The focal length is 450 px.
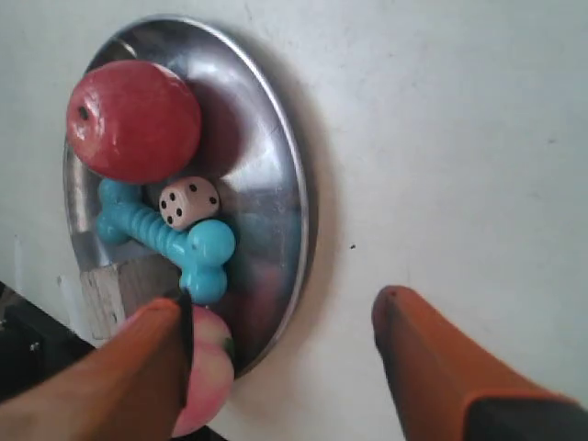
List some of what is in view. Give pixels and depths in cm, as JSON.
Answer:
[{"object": "plate", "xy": [267, 184], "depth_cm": 27.2}]

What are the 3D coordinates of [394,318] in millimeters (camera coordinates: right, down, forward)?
(25, 28, 111)

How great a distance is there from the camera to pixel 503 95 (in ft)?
0.66

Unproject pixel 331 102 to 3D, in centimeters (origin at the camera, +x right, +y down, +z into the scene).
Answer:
(2.2, -5.7, 25.7)

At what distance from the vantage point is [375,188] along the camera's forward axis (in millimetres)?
243

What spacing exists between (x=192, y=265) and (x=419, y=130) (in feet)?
0.52

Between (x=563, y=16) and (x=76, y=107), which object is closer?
(x=563, y=16)

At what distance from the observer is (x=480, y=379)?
0.08m

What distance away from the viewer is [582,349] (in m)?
0.19

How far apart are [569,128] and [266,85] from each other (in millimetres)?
146

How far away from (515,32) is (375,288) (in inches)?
5.52

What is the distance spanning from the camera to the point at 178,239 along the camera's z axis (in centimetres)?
29.2

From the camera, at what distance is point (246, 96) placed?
0.27m

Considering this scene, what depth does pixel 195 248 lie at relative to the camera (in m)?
0.28

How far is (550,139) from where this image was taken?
190mm

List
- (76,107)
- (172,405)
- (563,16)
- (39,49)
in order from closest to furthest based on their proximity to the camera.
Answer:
(172,405) → (563,16) → (76,107) → (39,49)

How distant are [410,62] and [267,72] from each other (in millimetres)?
95

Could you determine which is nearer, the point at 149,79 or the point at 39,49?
the point at 149,79
